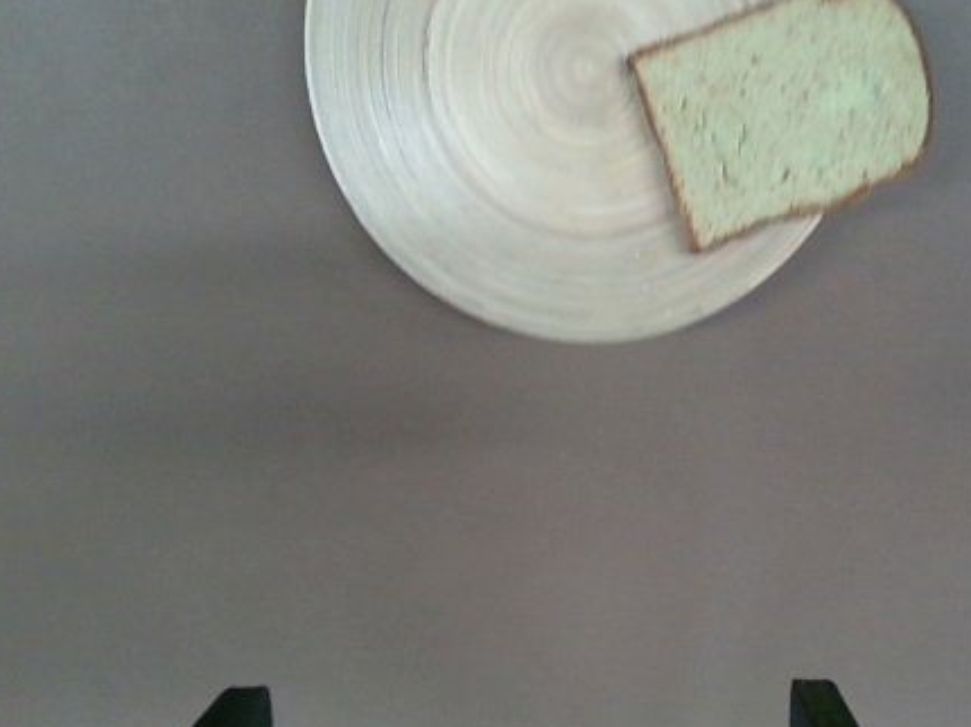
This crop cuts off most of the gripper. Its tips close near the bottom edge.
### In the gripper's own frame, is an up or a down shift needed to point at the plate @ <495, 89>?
up

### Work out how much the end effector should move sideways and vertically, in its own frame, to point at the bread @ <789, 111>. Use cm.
right: 11.3 centimeters; up: 17.0 centimeters

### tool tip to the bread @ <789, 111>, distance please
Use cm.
36.9 centimeters

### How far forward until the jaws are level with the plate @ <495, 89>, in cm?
35.1 centimeters

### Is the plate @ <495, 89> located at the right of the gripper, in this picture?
nope

